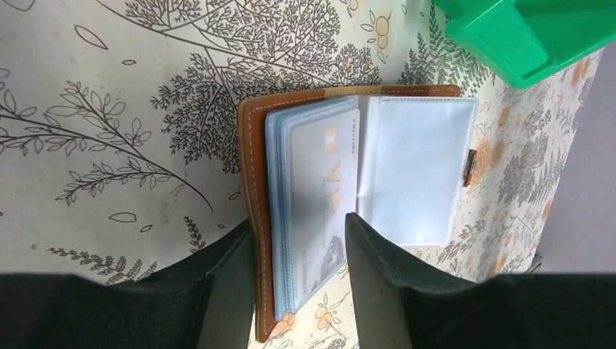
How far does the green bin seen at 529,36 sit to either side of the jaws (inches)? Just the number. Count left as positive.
-5.2
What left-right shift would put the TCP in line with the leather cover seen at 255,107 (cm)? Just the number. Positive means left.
1.7
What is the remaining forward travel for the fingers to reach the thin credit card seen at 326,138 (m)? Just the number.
0.020
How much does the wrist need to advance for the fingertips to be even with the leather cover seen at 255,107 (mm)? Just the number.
10
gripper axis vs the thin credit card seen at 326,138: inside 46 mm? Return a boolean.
True
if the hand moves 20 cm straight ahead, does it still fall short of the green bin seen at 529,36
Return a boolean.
False
